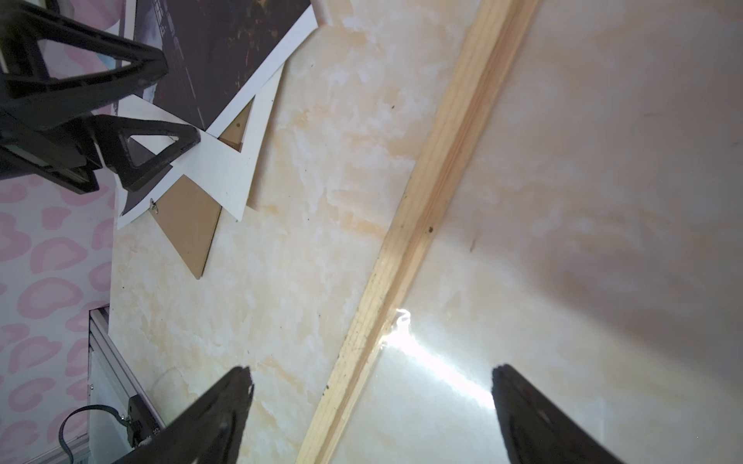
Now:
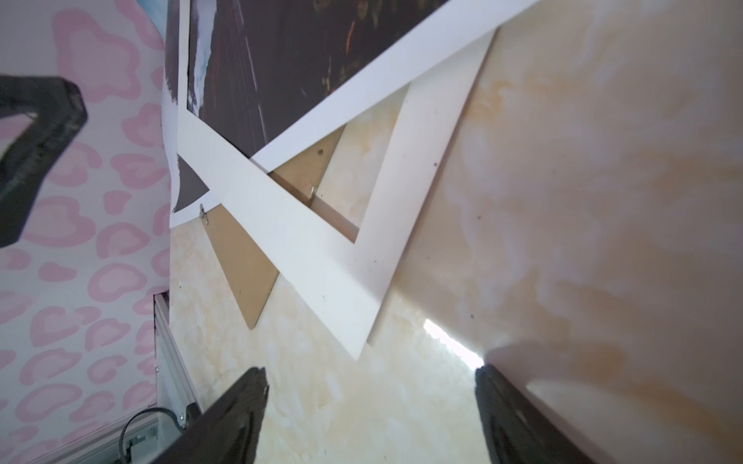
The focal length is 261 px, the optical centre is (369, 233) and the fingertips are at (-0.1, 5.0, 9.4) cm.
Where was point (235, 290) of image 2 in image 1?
[183, 253]
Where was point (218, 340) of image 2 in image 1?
[163, 317]
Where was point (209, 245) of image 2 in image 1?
[157, 230]
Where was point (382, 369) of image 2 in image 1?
[275, 273]
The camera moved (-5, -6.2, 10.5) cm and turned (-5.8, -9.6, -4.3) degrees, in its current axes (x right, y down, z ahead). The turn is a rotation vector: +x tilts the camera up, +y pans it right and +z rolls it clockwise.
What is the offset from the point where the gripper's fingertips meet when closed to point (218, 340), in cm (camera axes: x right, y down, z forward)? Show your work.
Match in image 1: (163, 317)
Lens distortion: small
Corrected for the turn = (163, 317) rotated by (5.8, 9.6, 4.3) degrees = (226, 269)
Shift in y = 269 - 340 = -71 px
Pixels from centre = 269 - 233 = 36 px
Depth = (focal length * move down - pixels from centre * move ahead) / shift = (261 * (-6.2) - 36 * 10.5) / (-71) = (-1618.2 - 378) / (-71) = -1996.2 / (-71) = 28.1 cm
Right of the camera ≈ -16.2 cm
Down from the camera ≈ 10.9 cm
From the fingertips = (right, down, depth) - fingertips = (-16.2, 10.9, 28.1) - (-0.1, 5.0, 9.4) = (-16.1, 5.9, 18.7) cm
Between the fingers? no
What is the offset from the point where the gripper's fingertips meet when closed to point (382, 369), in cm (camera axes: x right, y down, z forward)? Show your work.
Match in image 1: (275, 273)
Lens distortion: small
Corrected for the turn = (275, 273) rotated by (5.8, 9.6, 4.3) degrees = (321, 240)
Shift in y = 240 - 369 = -129 px
Pixels from centre = 240 - 233 = 7 px
Depth = (focal length * move down - pixels from centre * move ahead) / shift = (261 * (-6.2) - 7 * 10.5) / (-129) = (-1618.2 - 73.5) / (-129) = -1691.7 / (-129) = 13.1 cm
Right of the camera ≈ 0.7 cm
Down from the camera ≈ 6.4 cm
From the fingertips = (right, down, depth) - fingertips = (0.7, 6.4, 13.1) - (-0.1, 5.0, 9.4) = (0.8, 1.4, 3.7) cm
Between the fingers? no
